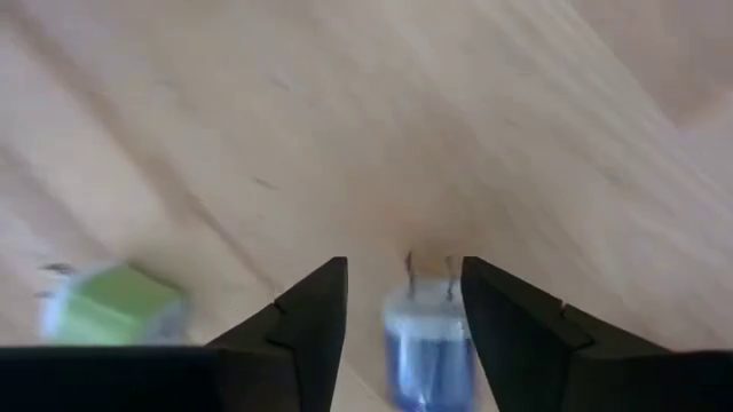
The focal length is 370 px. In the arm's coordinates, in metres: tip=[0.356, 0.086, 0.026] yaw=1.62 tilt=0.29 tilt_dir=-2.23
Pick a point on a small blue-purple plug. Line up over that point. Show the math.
Small blue-purple plug: at (426, 342)
Going straight down, the gripper lands at: (413, 249)
Gap right in the image ≈ 0.007 m
Gap up in the image ≈ -0.023 m
Image right, in the arm's axes = (cos(yaw), sin(yaw)) = (cos(1.62), sin(1.62)) = (-0.049, 0.999)
Image up, in the arm's axes = (-sin(yaw), cos(yaw)) = (-0.999, -0.049)
Move = gap right × image right + gap up × image up = 0.007 × (-0.049, 0.999) + (-0.023) × (-0.999, -0.049) = (0.023, 0.008) m
Target = tip + move = (0.356, 0.086) + (0.023, 0.008) = (0.379, 0.094) m
Length of the move = √(0.023² + 0.008²) = 0.024 m
Lined up before moving (within 0.02 m)? 0.024 ≥ 0.02, so no
